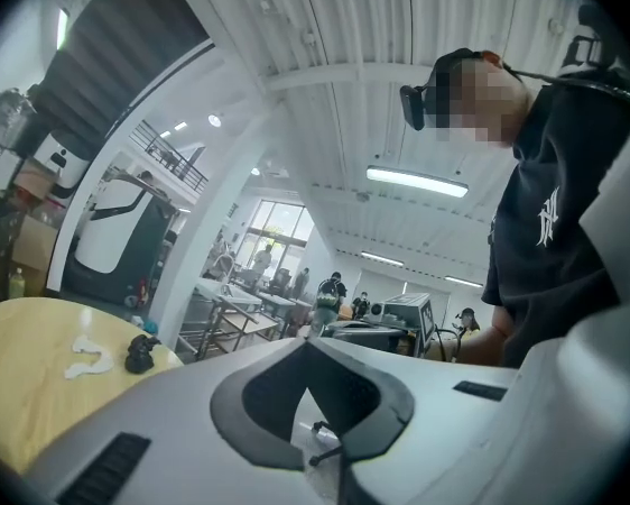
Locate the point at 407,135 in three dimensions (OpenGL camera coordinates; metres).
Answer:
(0.996, 1.245, -1.484)

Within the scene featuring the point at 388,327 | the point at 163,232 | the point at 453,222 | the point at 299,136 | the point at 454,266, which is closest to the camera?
the point at 388,327

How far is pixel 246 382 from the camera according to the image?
0.060 m

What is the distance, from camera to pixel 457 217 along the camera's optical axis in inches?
89.00

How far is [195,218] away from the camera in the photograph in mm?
1192

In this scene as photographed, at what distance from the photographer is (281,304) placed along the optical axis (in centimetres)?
248.7

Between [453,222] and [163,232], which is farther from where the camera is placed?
[453,222]

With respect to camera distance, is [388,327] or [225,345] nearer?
[388,327]

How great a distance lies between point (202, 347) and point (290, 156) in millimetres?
2310

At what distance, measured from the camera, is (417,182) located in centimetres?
166.1

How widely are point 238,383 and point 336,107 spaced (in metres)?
2.129

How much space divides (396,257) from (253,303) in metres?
3.797

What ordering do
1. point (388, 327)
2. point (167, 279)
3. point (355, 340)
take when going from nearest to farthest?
point (355, 340)
point (388, 327)
point (167, 279)

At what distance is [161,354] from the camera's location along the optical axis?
357 millimetres

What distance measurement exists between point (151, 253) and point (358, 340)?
70.37 inches

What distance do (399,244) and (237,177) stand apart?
390.2 cm

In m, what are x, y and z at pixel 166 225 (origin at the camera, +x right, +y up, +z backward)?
(-1.345, 0.251, -1.226)

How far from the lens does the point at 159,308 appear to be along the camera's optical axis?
100.8 centimetres

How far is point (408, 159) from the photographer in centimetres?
177.4

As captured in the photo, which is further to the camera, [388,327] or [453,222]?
[453,222]

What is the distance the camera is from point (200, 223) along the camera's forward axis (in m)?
1.157

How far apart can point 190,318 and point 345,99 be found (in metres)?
2.758

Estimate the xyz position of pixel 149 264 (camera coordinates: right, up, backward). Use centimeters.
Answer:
(-147.9, -10.8, -114.6)
